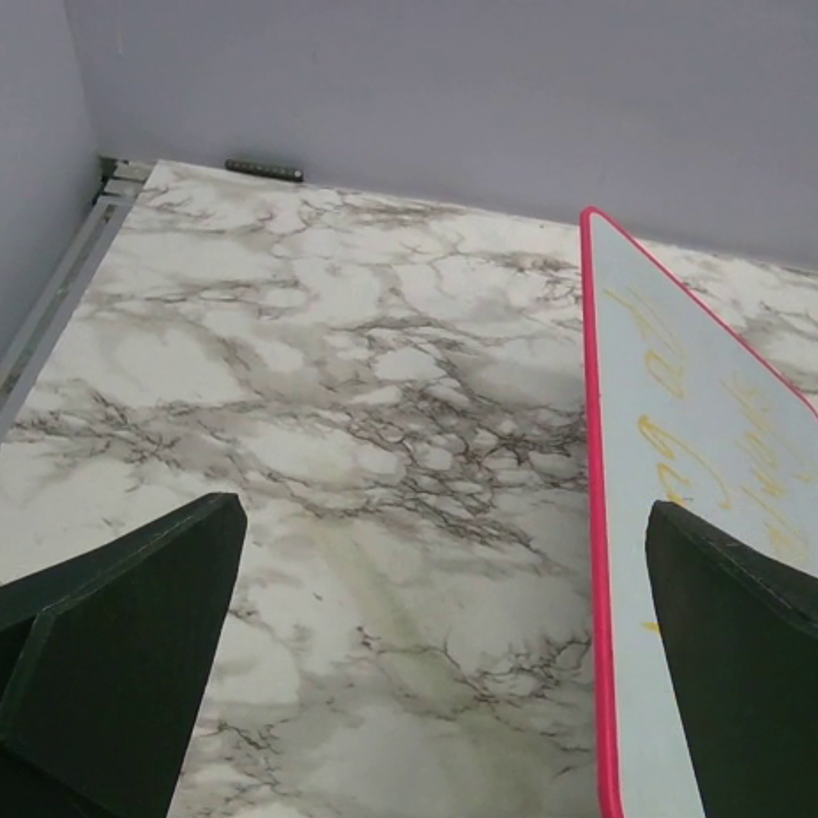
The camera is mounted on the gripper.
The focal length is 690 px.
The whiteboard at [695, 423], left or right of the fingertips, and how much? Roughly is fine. right 0.14 meters
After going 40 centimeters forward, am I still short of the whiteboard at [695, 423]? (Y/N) N
